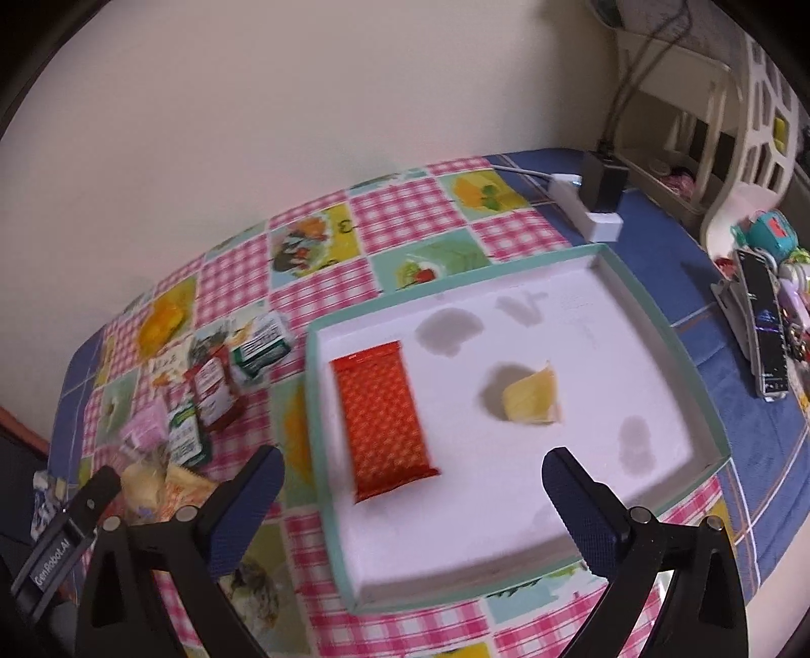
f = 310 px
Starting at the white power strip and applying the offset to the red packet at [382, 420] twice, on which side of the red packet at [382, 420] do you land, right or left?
left

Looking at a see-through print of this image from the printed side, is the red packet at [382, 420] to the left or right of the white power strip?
left

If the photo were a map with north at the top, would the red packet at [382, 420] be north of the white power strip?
no

